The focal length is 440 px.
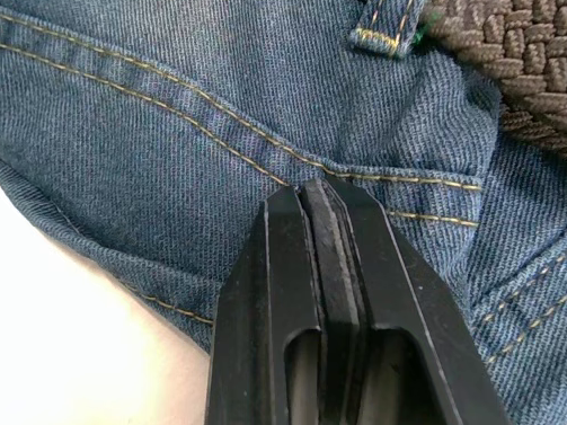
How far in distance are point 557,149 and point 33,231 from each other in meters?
0.130

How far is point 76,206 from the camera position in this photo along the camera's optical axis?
0.343 ft

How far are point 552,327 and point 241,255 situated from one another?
70 mm

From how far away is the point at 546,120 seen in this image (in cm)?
9.9

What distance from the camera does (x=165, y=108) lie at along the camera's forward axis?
0.339 ft

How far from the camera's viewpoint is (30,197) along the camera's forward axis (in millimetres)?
108

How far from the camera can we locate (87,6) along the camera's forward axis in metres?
0.107

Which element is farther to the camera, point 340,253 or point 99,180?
point 99,180

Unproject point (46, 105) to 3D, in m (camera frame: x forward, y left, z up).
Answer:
(0.105, 0.058, 0.026)

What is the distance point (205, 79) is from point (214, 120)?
1.1cm

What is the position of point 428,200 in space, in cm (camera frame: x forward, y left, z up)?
(9.2, -3.0, 0.3)

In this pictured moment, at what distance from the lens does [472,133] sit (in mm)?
94

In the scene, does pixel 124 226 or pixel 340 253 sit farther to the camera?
pixel 124 226

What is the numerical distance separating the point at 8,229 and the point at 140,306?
4.3 centimetres

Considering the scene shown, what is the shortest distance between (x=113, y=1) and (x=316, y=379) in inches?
3.99

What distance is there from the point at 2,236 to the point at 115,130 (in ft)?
0.147

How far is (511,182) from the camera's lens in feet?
0.332

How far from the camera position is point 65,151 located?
0.341 ft

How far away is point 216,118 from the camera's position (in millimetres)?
104

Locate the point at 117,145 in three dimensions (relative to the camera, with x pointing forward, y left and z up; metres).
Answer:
(0.103, 0.040, 0.016)
